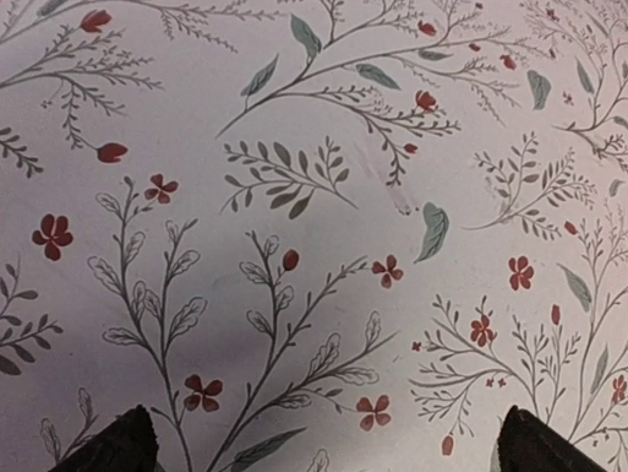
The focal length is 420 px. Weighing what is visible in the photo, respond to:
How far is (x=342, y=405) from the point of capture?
0.14m

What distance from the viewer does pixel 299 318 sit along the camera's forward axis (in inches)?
5.86

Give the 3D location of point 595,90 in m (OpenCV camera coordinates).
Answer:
(0.199, -0.103, 0.237)

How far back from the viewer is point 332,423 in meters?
0.14

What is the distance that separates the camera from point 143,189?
14.8 centimetres

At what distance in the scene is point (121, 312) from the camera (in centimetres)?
13.5

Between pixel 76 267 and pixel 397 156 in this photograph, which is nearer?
pixel 76 267

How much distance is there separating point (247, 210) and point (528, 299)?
5.16 inches

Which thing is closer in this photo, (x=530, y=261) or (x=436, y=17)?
(x=530, y=261)

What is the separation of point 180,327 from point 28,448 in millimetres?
75

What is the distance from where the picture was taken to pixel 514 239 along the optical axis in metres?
0.18

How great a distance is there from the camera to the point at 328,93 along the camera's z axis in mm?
179

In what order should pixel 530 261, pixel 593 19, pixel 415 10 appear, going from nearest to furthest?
pixel 530 261
pixel 415 10
pixel 593 19

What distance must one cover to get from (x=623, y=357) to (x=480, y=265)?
0.11 metres

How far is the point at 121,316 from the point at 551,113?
9.67 inches

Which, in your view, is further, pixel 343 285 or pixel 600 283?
pixel 600 283

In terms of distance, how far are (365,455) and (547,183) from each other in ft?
0.53

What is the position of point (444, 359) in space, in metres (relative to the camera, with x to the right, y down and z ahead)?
(0.052, 0.050, 0.157)

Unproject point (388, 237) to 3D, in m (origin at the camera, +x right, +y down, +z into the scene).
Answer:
(0.030, 0.001, 0.166)

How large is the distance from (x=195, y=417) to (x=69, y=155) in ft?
0.36

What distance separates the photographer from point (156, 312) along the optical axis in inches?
5.41

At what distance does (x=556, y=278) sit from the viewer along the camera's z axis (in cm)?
18.1

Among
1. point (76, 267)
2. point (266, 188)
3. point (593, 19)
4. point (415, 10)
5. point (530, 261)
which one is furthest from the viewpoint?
point (593, 19)
